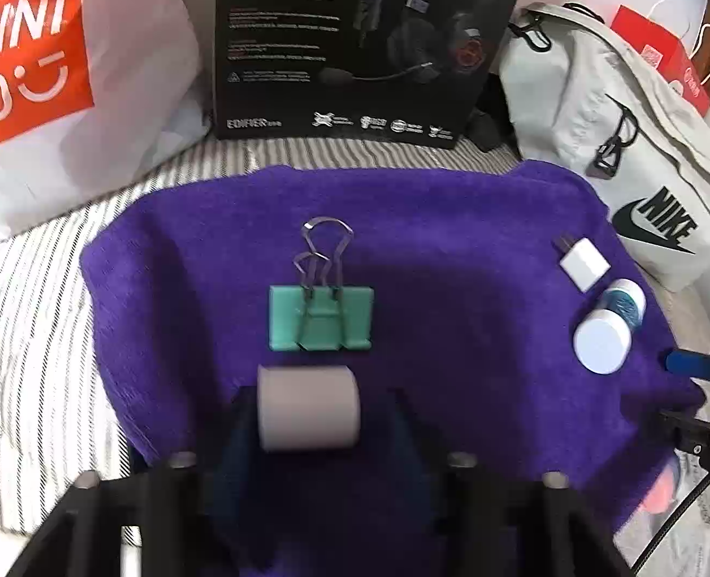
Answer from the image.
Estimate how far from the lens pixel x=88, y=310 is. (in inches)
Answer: 5.0 inches
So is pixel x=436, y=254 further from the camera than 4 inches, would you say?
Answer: yes
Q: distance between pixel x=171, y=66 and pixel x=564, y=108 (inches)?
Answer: 11.7 inches
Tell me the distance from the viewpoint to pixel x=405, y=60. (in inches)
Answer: 7.8 inches
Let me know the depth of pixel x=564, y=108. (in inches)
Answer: 8.4 inches
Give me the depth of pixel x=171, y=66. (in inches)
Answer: 5.6 inches
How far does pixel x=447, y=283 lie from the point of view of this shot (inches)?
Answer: 6.9 inches
